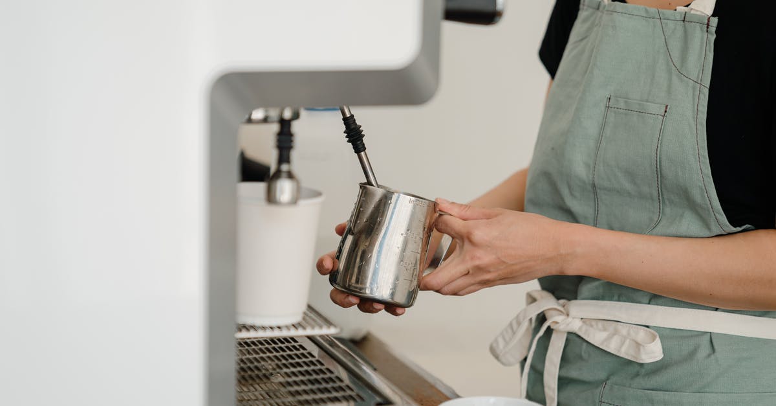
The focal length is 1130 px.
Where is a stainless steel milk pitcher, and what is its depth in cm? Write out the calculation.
Pixel: (385, 246)
Endpoints: (368, 298), (402, 193)
Span in the image = √((402 − 368)² + (298 − 193)²) = 110 px
Real span ≈ 10.2 cm
Distance from the camera = focal length × real span ÷ span in the image = 1130 × 10.2 ÷ 110 = 104.8 cm
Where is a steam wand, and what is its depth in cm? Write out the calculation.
Pixel: (357, 144)
Endpoints: (343, 105), (375, 186)
Span in the image = √((375 − 343)² + (186 − 105)²) = 87 px
Real span ≈ 7.9 cm
Distance from the camera = focal length × real span ÷ span in the image = 1130 × 7.9 ÷ 87 = 102.6 cm
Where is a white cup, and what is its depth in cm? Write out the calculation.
Pixel: (274, 255)
Endpoints: (266, 185), (269, 325)
Span in the image = √((269 − 266)² + (325 − 185)²) = 140 px
Real span ≈ 12.5 cm
Distance from the camera = focal length × real span ÷ span in the image = 1130 × 12.5 ÷ 140 = 100.9 cm
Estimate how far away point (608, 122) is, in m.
1.29
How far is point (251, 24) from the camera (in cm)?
79.2
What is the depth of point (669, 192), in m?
1.25
